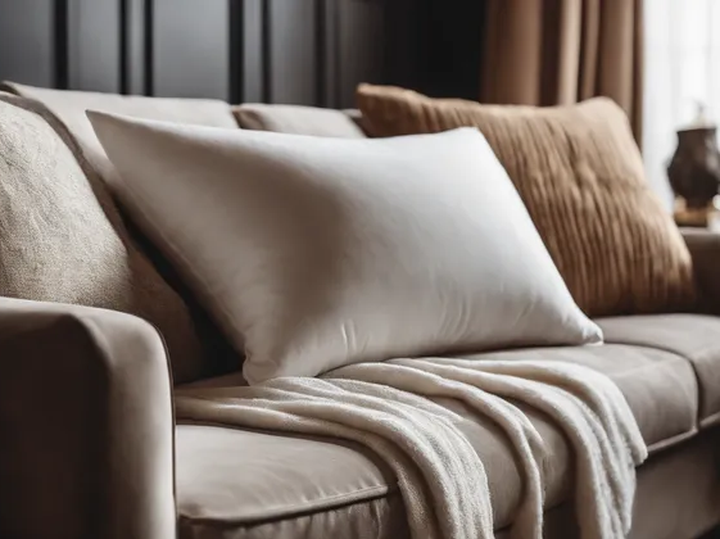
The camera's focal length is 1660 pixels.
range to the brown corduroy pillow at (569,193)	2.34m
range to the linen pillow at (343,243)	1.84m
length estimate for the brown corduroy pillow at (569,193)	0.55m
